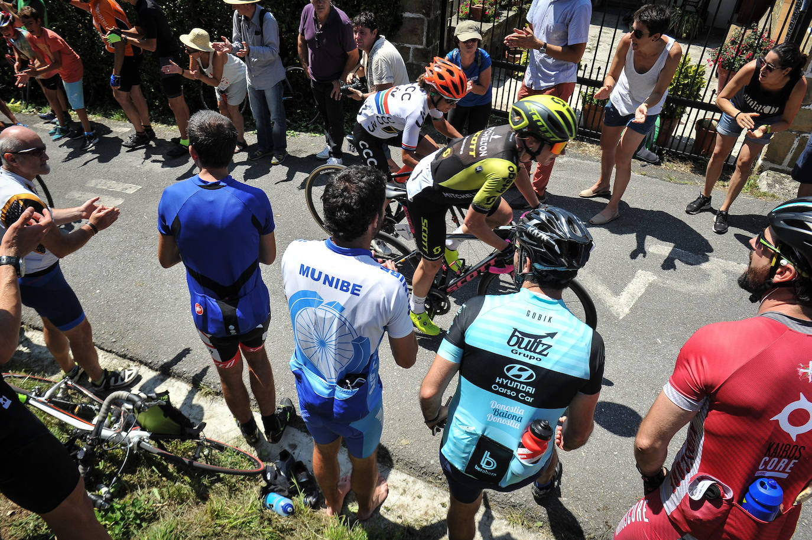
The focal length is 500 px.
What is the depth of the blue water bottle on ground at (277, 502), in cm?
298.2
